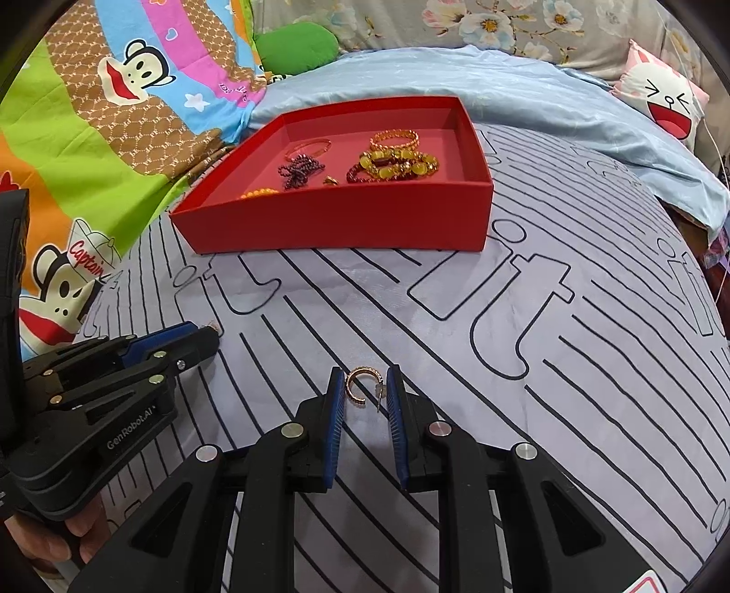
Relative to the camera, the point at (272,101) sits at a depth of 45cm.
The estimated depth of the point at (415,268) from the camera is 17cm.
The depth of the point at (562,369) is 12cm.
The point at (379,84) has a depth from the camera of 40cm.
In this photo, of the point at (385,357) and the point at (297,432), the one closer to the camera is the point at (297,432).
The Euclidean distance from the point at (272,101) to the point at (415,268) measures 54cm.
The range from the camera to the point at (466,266) is 16cm.
